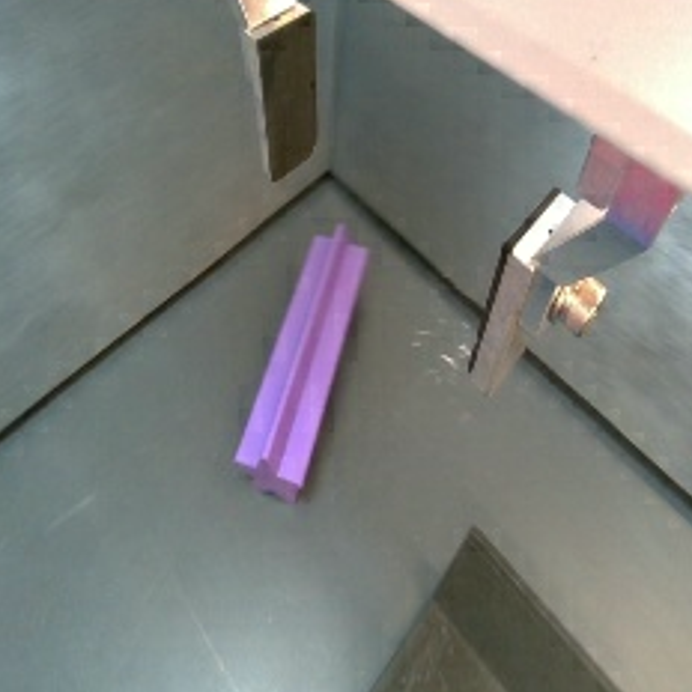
Weighing pixel (266, 260) against pixel (168, 583) for camera distance, the nearer is pixel (168, 583).
Of pixel (436, 284) and pixel (368, 419), the camera is farther from pixel (436, 284).
Pixel (222, 58) sits 369 millimetres from the camera.
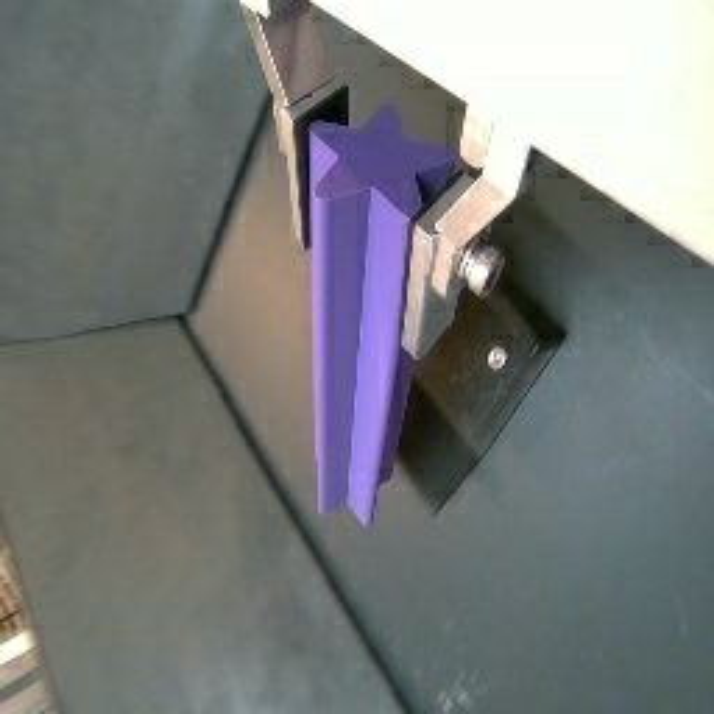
Weighing pixel (352, 110) against pixel (32, 369) for camera distance, the nearer is pixel (352, 110).
Of pixel (483, 598) and pixel (709, 506), the camera is farther from pixel (483, 598).
Pixel (235, 612) sits 345 millimetres from the camera.
